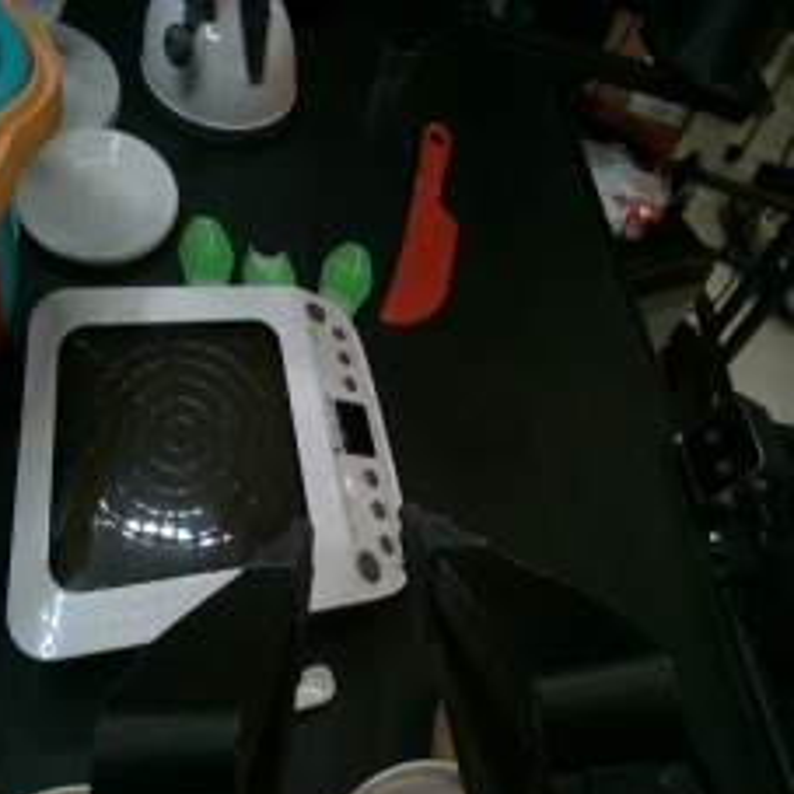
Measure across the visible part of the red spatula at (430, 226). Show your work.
Physical span ≈ 3.7 cm
Edges: (405, 221), (457, 233)
Span in the image = sqrt((457 - 405)^2 + (233 - 221)^2) = 53 px
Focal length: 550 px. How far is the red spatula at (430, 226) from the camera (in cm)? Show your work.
Depth = focal length * physical span / span in the image = 550 * 3.7 / 53 = 38.4 cm
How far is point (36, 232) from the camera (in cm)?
30.7
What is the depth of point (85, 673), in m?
0.224
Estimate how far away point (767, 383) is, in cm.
108.6
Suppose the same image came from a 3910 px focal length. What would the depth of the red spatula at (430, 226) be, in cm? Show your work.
Depth = focal length * physical span / span in the image = 3910 * 3.7 / 53 = 273.0 cm
